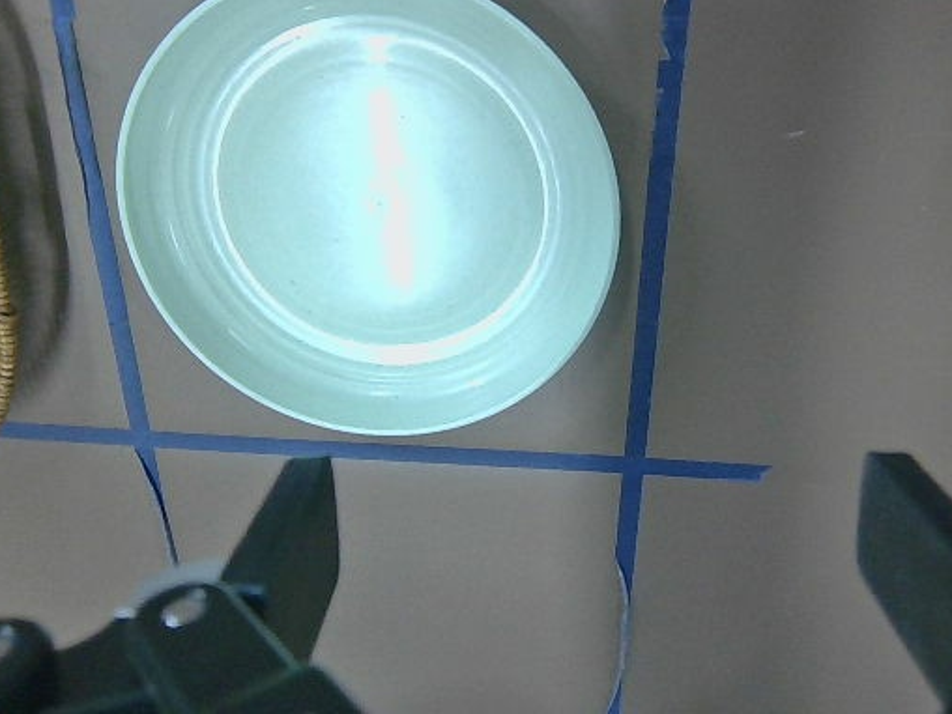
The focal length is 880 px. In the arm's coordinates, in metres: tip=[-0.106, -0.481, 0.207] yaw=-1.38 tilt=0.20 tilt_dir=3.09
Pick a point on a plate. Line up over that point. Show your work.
Plate: pixel (365, 180)
Spot straight below the gripper: (596, 170)
Offset right in the image ~ -0.093 m
Offset up in the image ~ -0.009 m
Image right, in the arm's axes = (cos(yaw), sin(yaw)) = (cos(-1.38), sin(-1.38)) = (0.190, -0.982)
Image up, in the arm's axes = (-sin(yaw), cos(yaw)) = (0.982, 0.190)
Move = offset right * image right + offset up * image up = -0.093 * (0.190, -0.982) + (-0.009) * (0.982, 0.190) = (-0.027, 0.090) m
Target = tip + move = (-0.106, -0.481) + (-0.027, 0.090) = (-0.133, -0.391) m
Distance to move = sqrt((-0.027)**2 + 0.090**2) = 0.094 m
Lined up before moving (within 0.02 m)? 0.094 >= 0.02, so no
